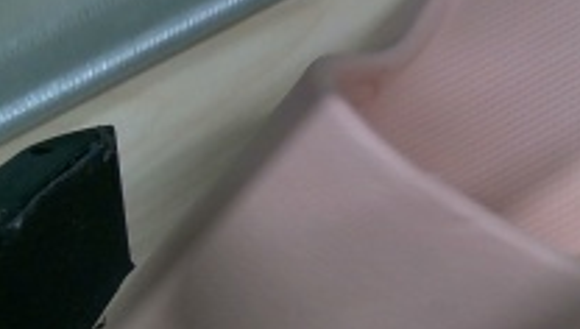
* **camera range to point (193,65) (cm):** 19.8
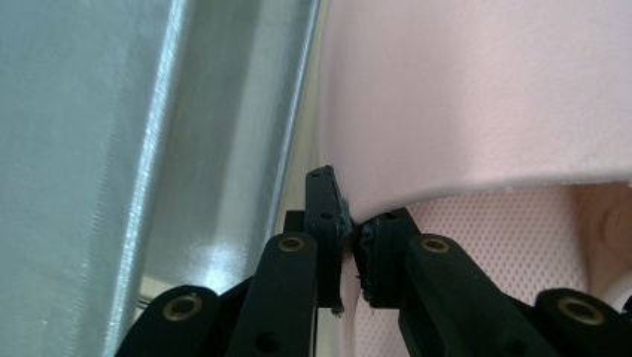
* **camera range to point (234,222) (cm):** 32.7
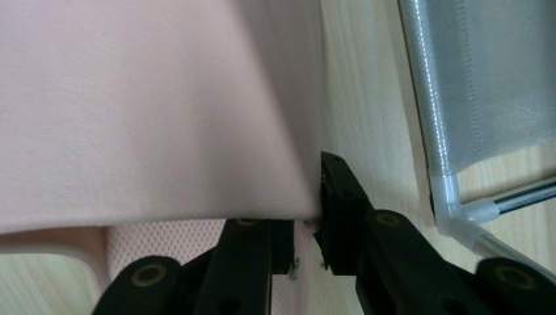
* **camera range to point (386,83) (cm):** 13.5
